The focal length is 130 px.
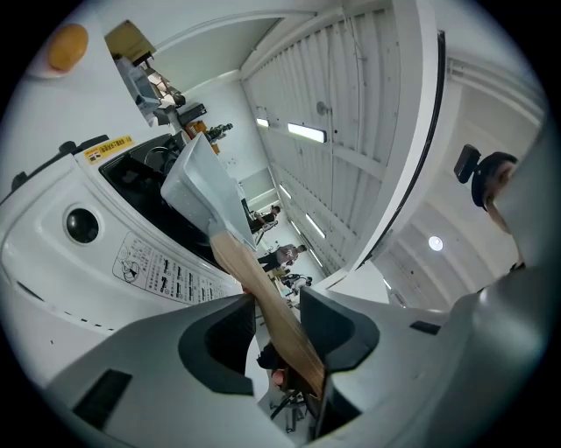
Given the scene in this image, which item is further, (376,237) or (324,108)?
(376,237)

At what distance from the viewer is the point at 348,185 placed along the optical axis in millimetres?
2358

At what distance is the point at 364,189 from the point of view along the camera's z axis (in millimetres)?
2016

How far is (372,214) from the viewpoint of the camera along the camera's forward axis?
179.9cm

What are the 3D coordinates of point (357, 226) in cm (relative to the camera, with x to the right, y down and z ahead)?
(172.9, 6.1, 273.0)

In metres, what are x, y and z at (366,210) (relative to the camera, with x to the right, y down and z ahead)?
(1.611, -0.244, 2.202)

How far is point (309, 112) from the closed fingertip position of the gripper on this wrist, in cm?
303.8

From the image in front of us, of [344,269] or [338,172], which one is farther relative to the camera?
[344,269]

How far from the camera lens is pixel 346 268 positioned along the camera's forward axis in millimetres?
3779

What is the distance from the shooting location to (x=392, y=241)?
4380 millimetres

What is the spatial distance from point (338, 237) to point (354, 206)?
163.2 centimetres

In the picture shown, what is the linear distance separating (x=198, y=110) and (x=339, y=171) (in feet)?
16.488

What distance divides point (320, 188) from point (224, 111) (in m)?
4.517

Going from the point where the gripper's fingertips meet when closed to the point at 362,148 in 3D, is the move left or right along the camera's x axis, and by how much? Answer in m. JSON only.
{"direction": "right", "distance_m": 1.187}

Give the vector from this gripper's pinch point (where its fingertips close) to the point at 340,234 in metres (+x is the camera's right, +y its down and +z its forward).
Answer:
(1.756, 0.284, 3.557)

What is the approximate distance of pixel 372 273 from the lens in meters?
4.560

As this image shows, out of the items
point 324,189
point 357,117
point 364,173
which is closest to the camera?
point 357,117

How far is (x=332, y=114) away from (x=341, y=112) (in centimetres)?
19.7

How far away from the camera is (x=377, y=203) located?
1590 mm

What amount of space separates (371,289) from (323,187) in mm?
4373

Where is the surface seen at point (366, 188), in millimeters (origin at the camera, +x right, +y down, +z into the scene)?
(1454, -589, 1956)

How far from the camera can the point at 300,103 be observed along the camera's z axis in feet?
7.067

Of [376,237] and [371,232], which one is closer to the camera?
[371,232]

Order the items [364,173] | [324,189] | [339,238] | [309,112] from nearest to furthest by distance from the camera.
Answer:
[364,173]
[309,112]
[324,189]
[339,238]

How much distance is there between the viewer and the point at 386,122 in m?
1.051

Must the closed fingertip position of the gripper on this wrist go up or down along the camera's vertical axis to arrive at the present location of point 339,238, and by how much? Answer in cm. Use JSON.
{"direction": "down", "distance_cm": 40.9}

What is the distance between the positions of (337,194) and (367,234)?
1191 mm
